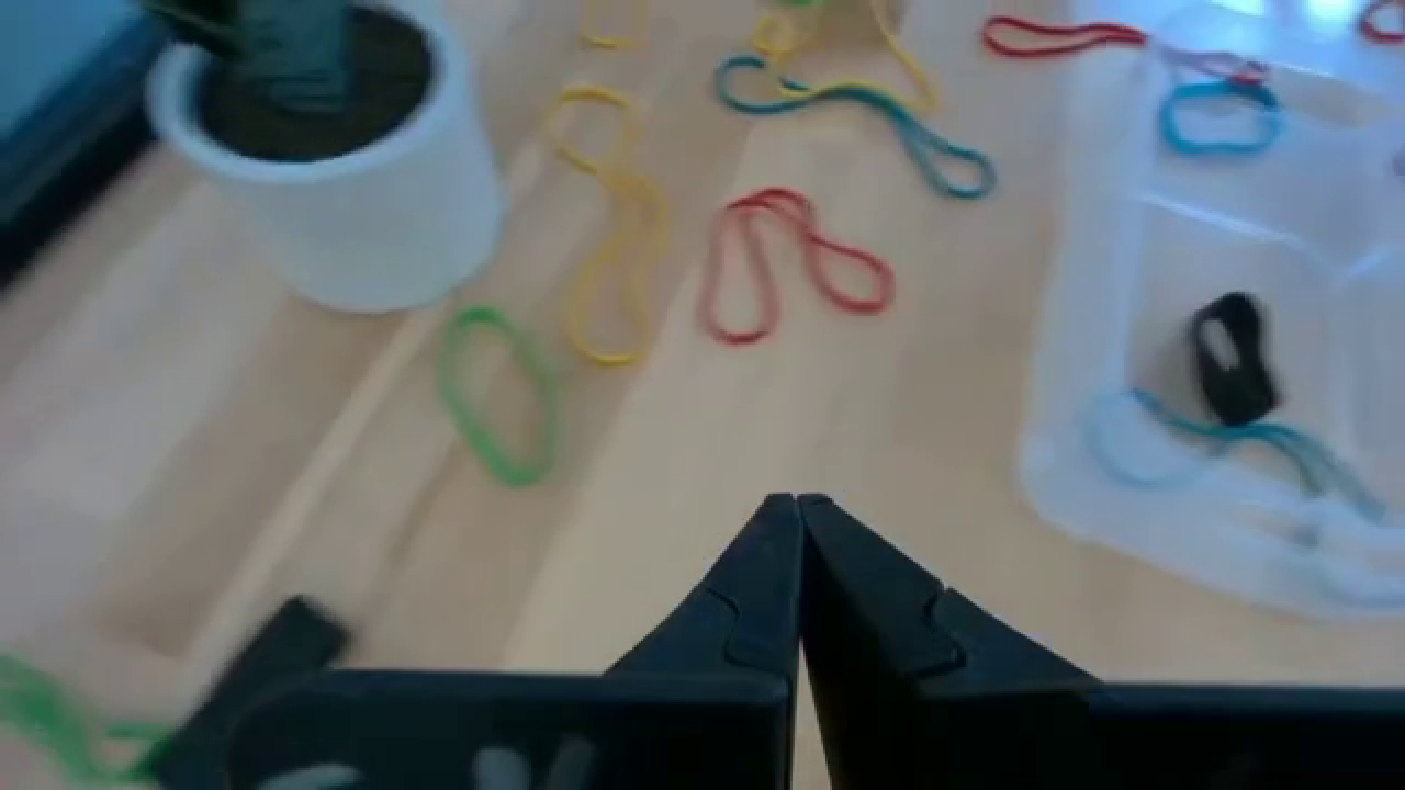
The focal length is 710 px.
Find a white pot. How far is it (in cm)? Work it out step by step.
Position in the image: (378, 220)
Edges: (220, 190), (487, 139)
Size in the image = sqrt((487 - 220)^2 + (190 - 139)^2) = 272 px
Real size: about 8.8 cm
Distance from the camera = focal length * real size / size in the image = 710 * 8.8 / 272 = 23.0 cm
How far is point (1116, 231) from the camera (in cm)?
31.5
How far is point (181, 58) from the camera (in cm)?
22.8
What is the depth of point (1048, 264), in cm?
30.5
